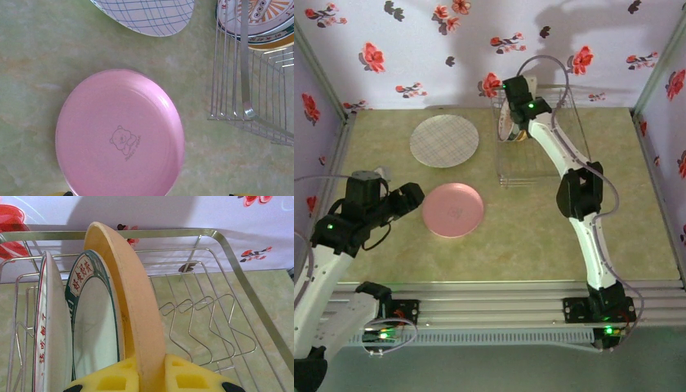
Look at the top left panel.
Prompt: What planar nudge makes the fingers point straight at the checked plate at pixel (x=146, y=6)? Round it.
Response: 1 cm left, then 6 cm up

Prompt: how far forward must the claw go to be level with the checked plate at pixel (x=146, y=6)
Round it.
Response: 35 cm

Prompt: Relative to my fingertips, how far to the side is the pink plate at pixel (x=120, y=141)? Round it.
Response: 5 cm left

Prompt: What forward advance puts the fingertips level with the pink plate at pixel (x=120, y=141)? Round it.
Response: 20 cm

